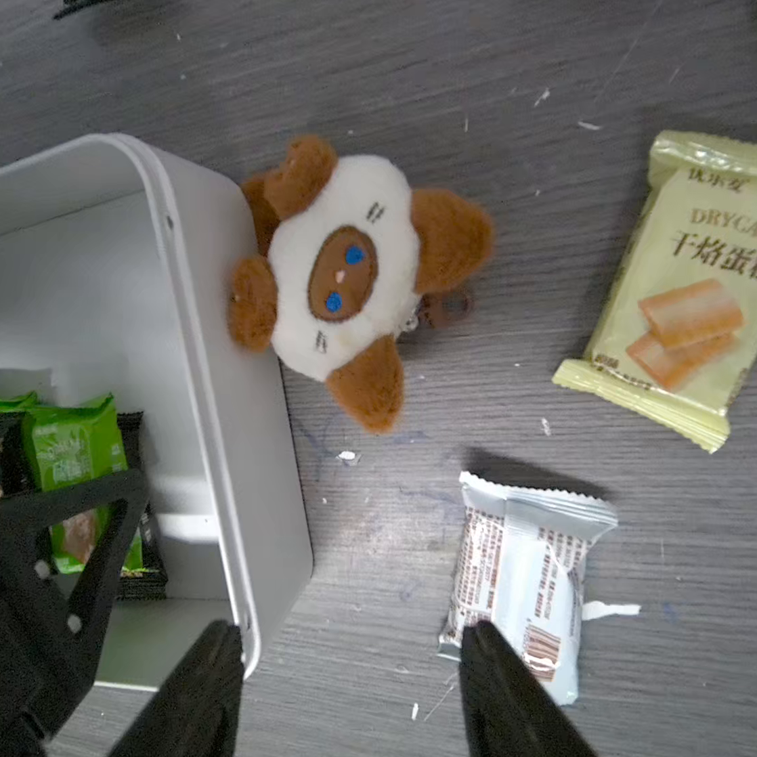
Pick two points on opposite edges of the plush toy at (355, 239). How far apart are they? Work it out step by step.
Physical span: about 7.2 cm
Edges: (285, 363), (396, 168)
Span in the image = sqrt((396 - 285)^2 + (363 - 168)^2) = 224 px
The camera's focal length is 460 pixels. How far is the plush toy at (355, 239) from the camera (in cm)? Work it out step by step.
Depth = focal length * physical span / span in the image = 460 * 7.2 / 224 = 14.8 cm
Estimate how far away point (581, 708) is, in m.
0.19
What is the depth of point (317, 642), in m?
0.22
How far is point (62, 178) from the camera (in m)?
0.17
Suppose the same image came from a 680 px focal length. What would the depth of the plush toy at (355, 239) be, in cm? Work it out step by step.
Depth = focal length * physical span / span in the image = 680 * 7.2 / 224 = 21.9 cm
